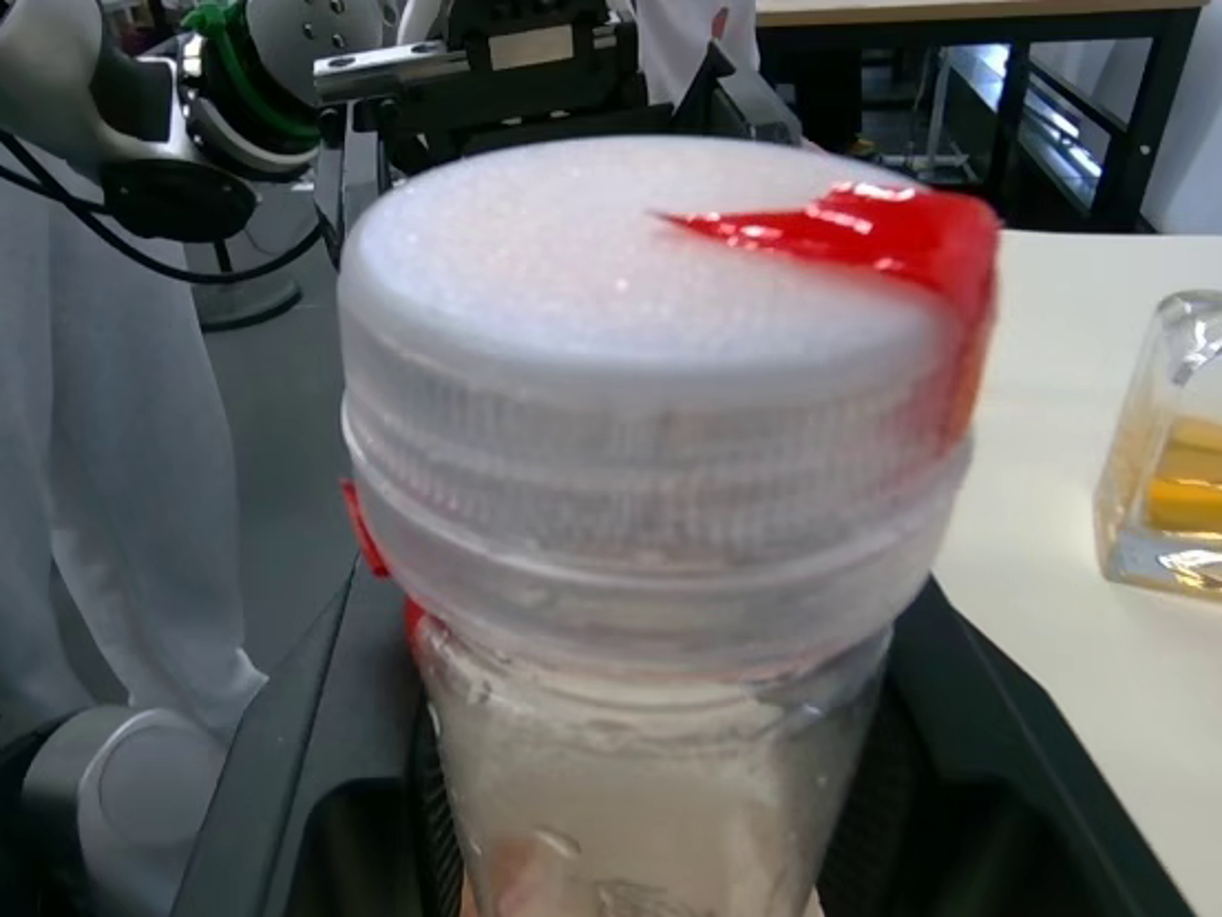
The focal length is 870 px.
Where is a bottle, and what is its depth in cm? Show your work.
Position in the image: (1167, 482)
Edges: (1164, 301), (1164, 588)
Apparent span = 588 - 301 = 287 px
True span ≈ 9.8 cm
Depth = focal length × true span / apparent span = 870 × 9.8 / 287 = 29.7 cm
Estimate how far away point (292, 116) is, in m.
0.32
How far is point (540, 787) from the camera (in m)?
0.06
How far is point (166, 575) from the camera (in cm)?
92.6
